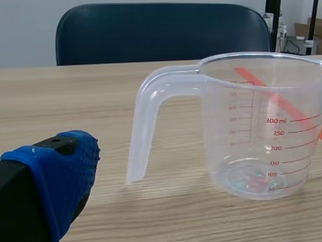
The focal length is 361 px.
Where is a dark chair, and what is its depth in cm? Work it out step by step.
Location: (159, 31)
Edge pixels: (56, 35), (267, 26)
Size in the image = sqrt((267 - 56)^2 + (35 - 26)^2) = 211 px
Actual size: about 43.3 cm
Distance = focal length * actual size / size in the image = 361 * 43.3 / 211 = 74.1 cm
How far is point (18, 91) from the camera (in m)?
0.462
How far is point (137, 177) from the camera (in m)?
0.260
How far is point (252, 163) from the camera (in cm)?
23.5
